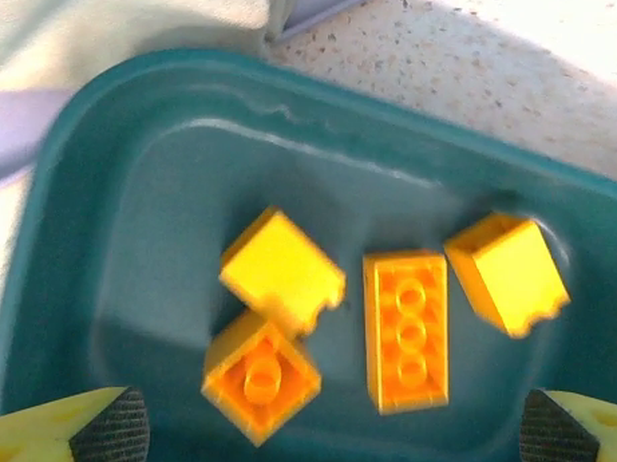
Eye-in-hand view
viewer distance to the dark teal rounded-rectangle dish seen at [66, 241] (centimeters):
18
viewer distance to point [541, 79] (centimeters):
24
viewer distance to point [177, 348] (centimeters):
23
